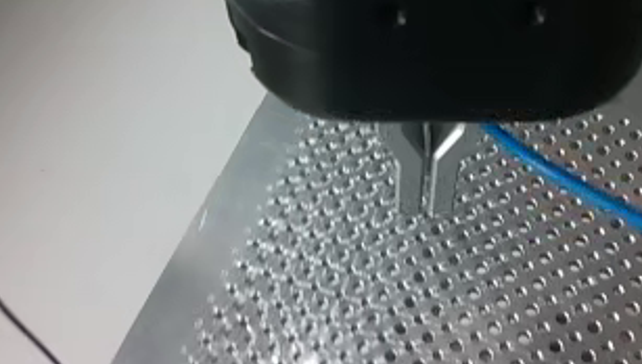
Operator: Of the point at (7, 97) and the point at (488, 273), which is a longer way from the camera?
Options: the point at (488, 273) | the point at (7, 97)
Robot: the point at (7, 97)
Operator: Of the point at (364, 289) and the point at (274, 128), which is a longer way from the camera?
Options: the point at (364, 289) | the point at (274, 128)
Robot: the point at (274, 128)
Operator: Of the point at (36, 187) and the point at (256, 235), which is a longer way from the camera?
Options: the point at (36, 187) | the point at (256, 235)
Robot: the point at (36, 187)
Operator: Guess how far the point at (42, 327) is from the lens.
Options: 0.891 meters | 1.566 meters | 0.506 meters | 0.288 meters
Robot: 0.891 meters
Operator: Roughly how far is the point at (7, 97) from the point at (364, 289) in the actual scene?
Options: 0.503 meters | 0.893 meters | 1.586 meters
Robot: 0.893 meters
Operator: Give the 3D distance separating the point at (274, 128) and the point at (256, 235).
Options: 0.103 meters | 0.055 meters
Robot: 0.103 meters
